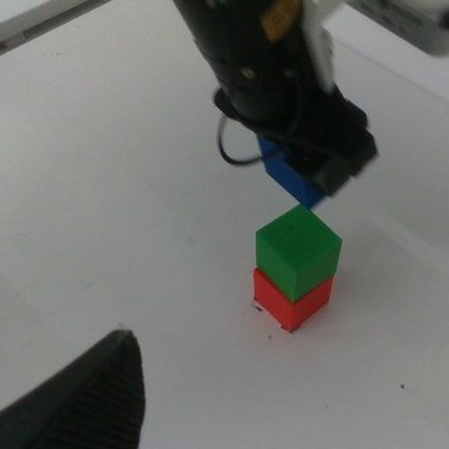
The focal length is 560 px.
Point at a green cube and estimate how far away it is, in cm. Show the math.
Pixel: (299, 245)
Opposite edges: (273, 222), (324, 280)
Span in the image = √((324 − 273)² + (280 − 222)²) = 77 px
Actual span ≈ 6.6 cm
Depth = focal length × actual span ÷ span in the image = 560 × 6.6 ÷ 77 = 48.0 cm
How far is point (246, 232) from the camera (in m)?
0.57
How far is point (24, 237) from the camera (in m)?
0.56
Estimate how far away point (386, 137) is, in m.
0.66
